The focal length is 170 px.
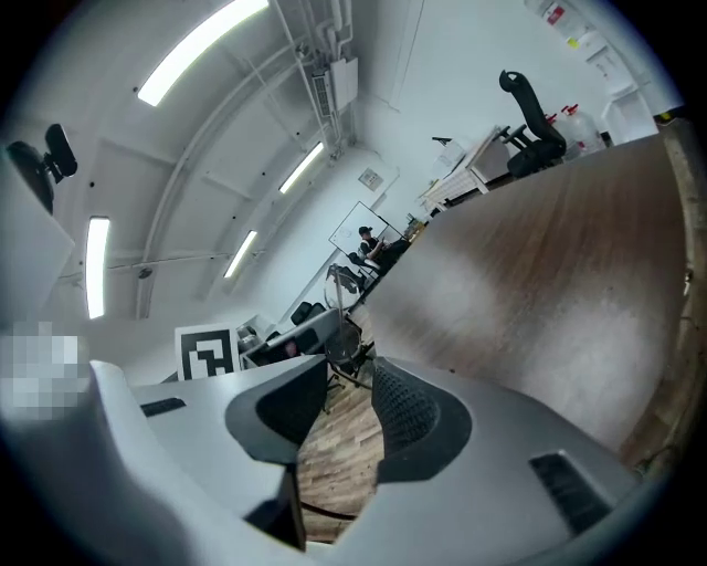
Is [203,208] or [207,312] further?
[207,312]

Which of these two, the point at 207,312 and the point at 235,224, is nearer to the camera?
the point at 235,224

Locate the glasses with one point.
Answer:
(345, 328)

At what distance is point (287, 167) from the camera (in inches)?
110.89

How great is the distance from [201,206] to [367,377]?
137.98 inches

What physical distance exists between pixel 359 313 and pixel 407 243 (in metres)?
1.90

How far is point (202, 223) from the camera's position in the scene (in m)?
2.32

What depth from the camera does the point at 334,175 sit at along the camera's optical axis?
392.1 cm

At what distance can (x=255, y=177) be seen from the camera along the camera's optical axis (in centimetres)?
264.7

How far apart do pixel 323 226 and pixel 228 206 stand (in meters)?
2.23

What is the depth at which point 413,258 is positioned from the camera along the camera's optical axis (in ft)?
2.99

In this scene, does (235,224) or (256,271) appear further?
(256,271)

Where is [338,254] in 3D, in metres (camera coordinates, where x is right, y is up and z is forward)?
(-0.289, 0.580, 4.296)

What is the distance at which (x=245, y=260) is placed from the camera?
4.02 m

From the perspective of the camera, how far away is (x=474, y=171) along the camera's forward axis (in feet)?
6.77

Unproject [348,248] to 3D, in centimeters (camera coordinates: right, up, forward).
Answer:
(-2.9, 67.8, 386.8)

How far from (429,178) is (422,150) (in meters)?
0.74

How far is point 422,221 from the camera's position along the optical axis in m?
4.05
